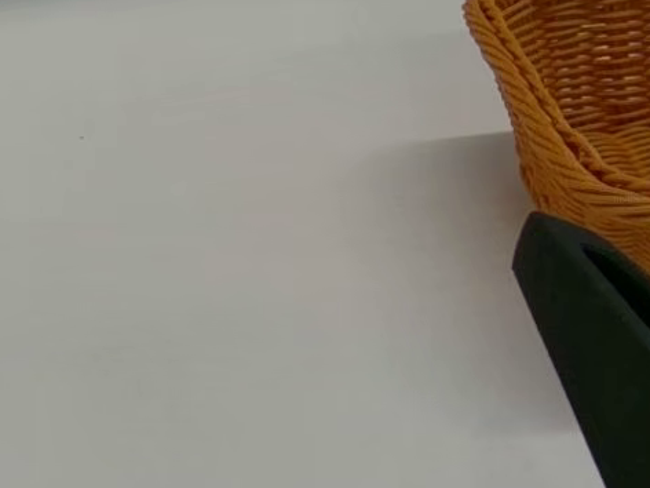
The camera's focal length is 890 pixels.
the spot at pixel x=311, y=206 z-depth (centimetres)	48.0
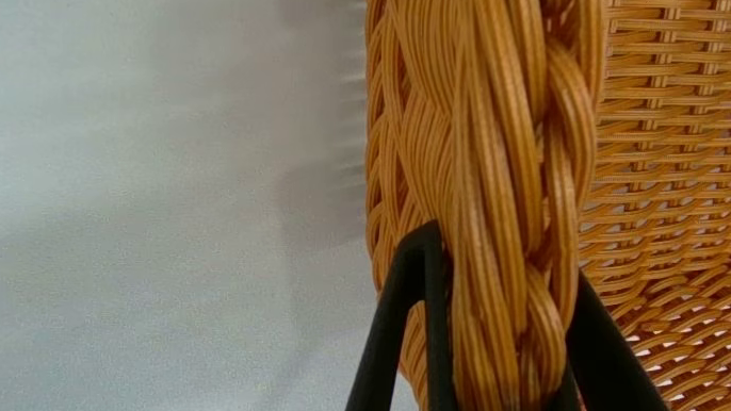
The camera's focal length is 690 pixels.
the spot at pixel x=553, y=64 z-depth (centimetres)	8.2
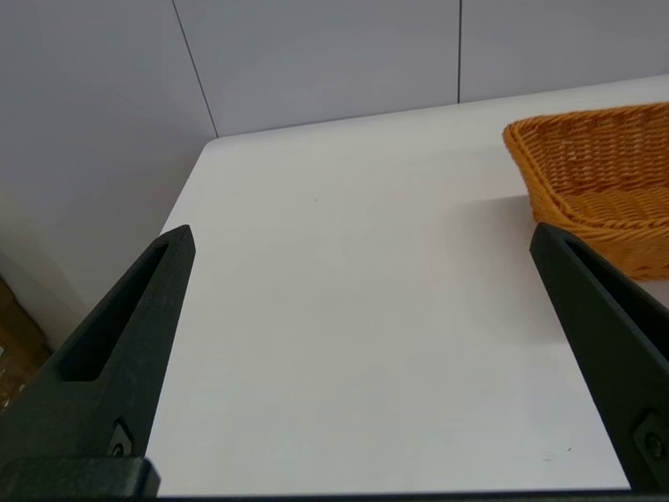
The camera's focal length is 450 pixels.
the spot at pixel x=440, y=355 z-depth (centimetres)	35.6
